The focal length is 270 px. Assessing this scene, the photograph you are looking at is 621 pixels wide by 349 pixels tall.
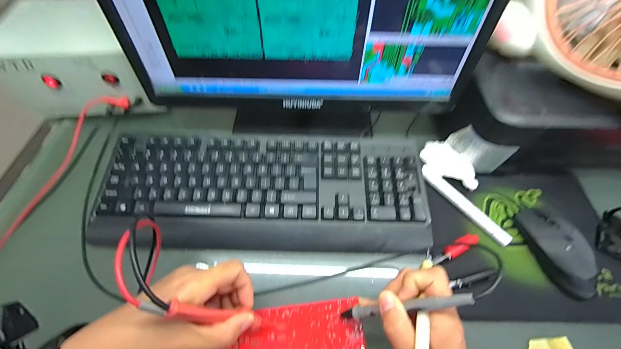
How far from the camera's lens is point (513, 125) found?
0.315m

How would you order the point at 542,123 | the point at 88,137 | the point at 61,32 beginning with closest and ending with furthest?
the point at 542,123, the point at 88,137, the point at 61,32

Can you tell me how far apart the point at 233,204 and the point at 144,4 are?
0.244m

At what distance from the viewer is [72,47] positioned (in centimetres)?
45.4

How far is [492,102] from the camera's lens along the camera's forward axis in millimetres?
327

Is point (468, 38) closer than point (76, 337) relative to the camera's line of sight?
No

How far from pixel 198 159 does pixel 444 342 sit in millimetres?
337

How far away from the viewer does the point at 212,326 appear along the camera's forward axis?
222 millimetres

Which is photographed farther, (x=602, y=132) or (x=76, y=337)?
(x=602, y=132)

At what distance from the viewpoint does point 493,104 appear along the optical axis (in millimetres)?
326

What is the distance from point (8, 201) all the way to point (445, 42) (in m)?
0.602

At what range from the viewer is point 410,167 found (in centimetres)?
37.1

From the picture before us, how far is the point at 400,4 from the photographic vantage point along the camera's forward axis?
0.287 metres

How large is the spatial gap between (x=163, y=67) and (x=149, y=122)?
0.138 meters

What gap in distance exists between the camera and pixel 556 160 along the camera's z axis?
380mm

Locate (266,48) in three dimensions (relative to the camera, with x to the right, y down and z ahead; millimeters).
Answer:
(-53, -153, 323)

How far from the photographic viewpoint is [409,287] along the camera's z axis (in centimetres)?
22.5

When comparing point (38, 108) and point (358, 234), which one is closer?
point (358, 234)

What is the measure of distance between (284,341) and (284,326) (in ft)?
0.044

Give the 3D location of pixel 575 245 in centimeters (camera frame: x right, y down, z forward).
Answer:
(31.5, 8.5, 31.8)

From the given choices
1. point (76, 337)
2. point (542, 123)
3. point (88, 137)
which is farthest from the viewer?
point (88, 137)

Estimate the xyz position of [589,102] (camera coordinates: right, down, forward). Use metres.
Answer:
(0.335, -0.087, 0.322)
